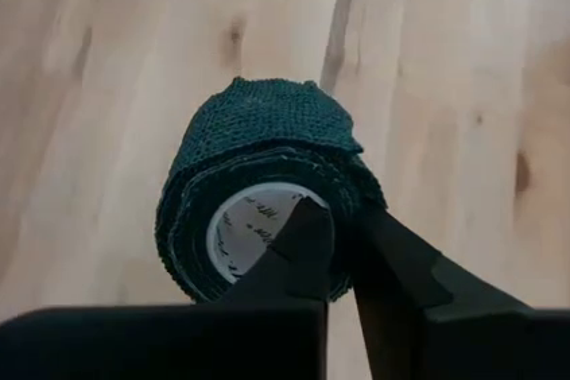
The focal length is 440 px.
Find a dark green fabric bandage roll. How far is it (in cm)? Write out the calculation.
Position in the image: (268, 131)
Endpoints: (156, 228), (351, 119)
Size in the image = sqrt((351 - 156)^2 + (228 - 119)^2) = 223 px
Actual size: about 5.1 cm
Depth = focal length * actual size / size in the image = 440 * 5.1 / 223 = 10.1 cm
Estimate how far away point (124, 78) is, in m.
0.214
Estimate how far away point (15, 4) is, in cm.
20.7
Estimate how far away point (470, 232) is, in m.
0.247
